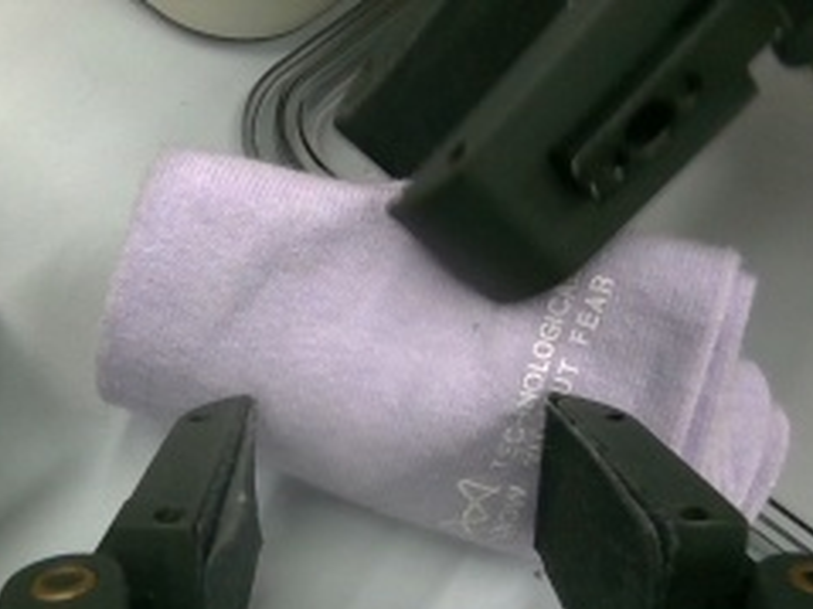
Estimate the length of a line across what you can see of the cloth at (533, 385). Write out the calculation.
Real size ≈ 9.0 cm
Opposite edges: (111, 307), (786, 433)
Apparent size = √((786 − 111)² + (433 − 307)²) = 687 px
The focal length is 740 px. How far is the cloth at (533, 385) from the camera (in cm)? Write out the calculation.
Distance = focal length × real size / apparent size = 740 × 9.0 / 687 = 9.7 cm
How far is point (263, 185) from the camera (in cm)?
9.1
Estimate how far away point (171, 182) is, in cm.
9.0
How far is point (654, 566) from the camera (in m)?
0.066
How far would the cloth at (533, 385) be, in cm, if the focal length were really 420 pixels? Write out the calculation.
Distance = focal length × real size / apparent size = 420 × 9.0 / 687 = 5.5 cm
